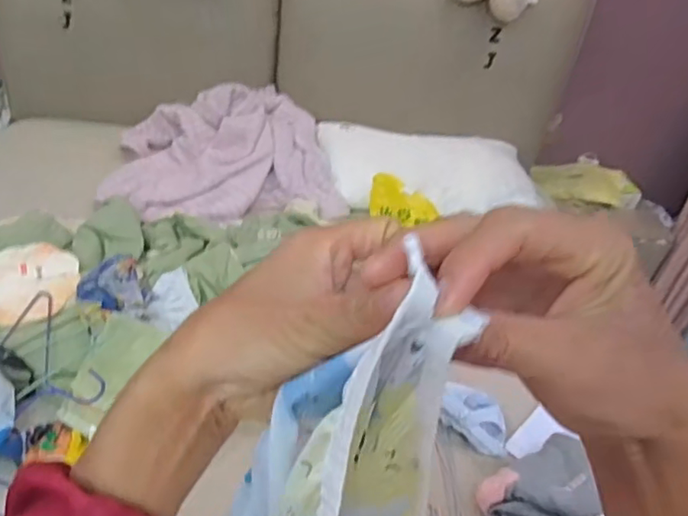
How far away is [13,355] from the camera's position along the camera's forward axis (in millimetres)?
973

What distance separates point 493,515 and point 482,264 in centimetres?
88.1

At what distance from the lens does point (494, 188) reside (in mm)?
1817

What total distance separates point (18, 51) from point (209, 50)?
643mm

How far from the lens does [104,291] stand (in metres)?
1.061

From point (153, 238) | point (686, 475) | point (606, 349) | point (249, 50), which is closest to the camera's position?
point (606, 349)

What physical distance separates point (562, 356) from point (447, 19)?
6.280ft

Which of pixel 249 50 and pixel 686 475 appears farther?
pixel 249 50

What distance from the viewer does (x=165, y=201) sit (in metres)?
1.562

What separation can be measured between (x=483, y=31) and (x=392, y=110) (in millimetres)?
363

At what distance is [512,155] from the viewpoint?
2.093 meters

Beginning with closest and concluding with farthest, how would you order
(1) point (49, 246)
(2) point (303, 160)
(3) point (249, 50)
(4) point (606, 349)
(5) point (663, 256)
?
(4) point (606, 349) → (1) point (49, 246) → (2) point (303, 160) → (3) point (249, 50) → (5) point (663, 256)

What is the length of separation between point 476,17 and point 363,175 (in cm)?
59.3

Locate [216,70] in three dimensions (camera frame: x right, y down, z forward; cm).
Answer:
(-43.5, -62.3, 195.5)

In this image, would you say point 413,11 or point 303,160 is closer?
point 303,160

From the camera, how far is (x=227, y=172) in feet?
5.343

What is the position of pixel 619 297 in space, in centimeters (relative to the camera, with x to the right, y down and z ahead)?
(9.6, 1.5, 22.2)

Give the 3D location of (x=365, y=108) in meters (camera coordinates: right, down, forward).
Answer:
(0.061, -0.520, 2.117)

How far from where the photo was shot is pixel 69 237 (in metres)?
1.337

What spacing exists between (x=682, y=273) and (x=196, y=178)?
5.461 feet

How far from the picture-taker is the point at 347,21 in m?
1.973

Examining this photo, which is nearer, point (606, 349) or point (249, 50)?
point (606, 349)

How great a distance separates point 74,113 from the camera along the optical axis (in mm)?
1960
